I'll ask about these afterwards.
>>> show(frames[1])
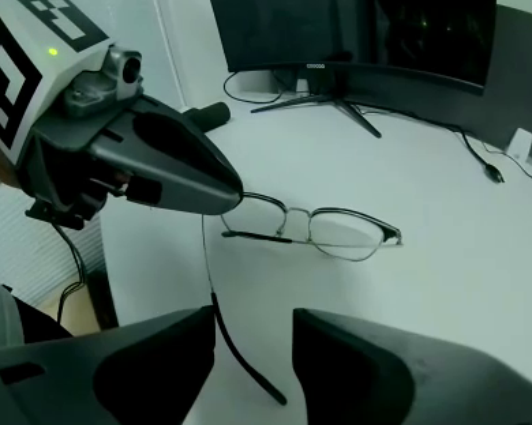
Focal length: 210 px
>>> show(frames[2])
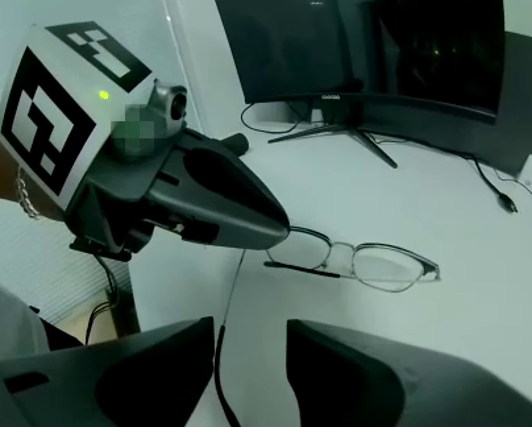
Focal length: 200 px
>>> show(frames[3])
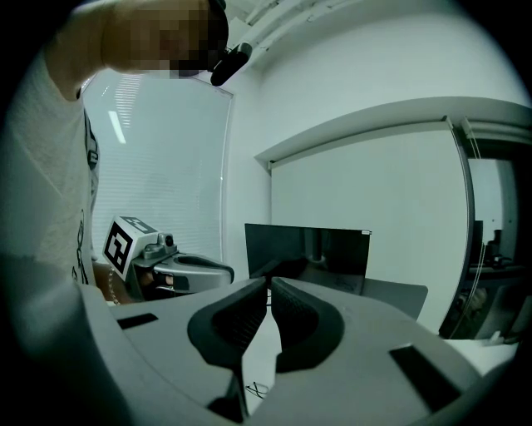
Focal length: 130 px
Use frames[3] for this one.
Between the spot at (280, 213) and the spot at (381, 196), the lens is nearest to the spot at (381, 196).
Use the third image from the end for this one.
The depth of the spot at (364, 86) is 16.8 inches.
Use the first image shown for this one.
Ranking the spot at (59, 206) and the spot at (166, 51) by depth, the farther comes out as the spot at (166, 51).
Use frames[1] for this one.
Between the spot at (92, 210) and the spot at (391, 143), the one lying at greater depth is the spot at (391, 143).
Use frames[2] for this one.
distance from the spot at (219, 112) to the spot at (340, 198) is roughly 28.6 inches
